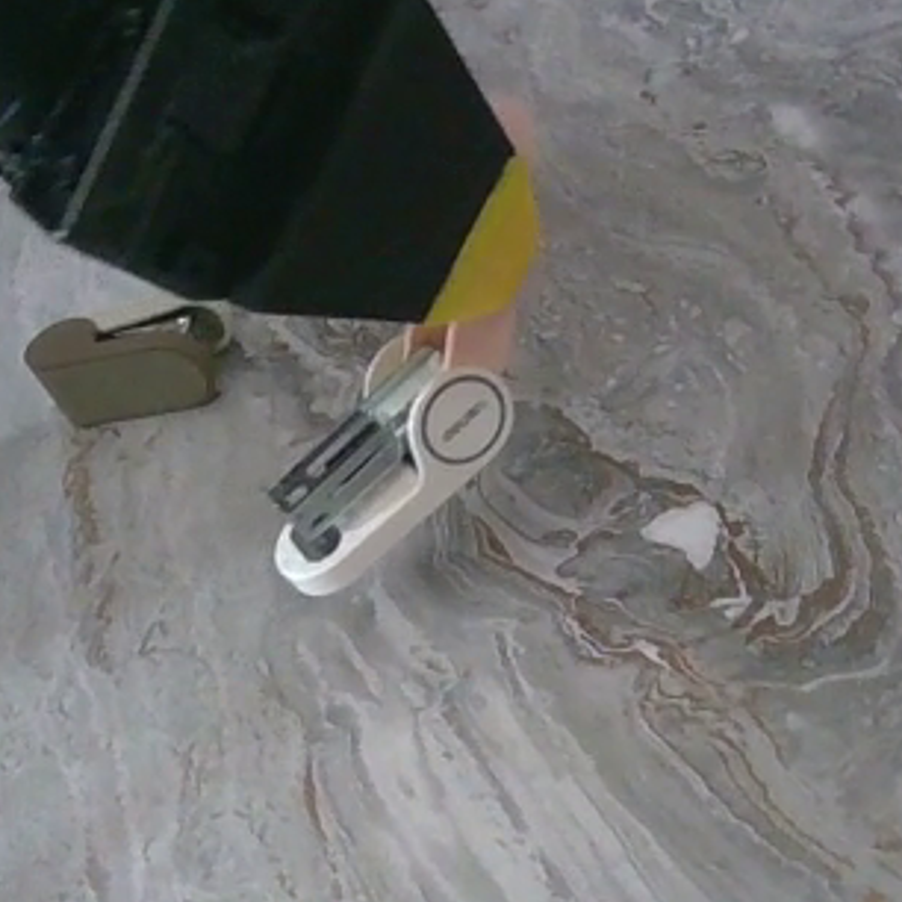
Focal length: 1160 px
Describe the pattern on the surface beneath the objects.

Swirling, marble-like veins

Do you know how wide the stapler located at (x=387, y=479) is (centimeters)? Answer in JSON.

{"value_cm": 2.9}

What's the real length of the stapler located at (x=387, y=479), longest dimension (centimeters)? Answer in JSON.

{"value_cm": 7.9}

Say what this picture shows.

A black gripper part with a yellow tip is above a white and pink hinged gadget with metal parts, with a small olive-brown gadget nearby on a grey and brown surface.

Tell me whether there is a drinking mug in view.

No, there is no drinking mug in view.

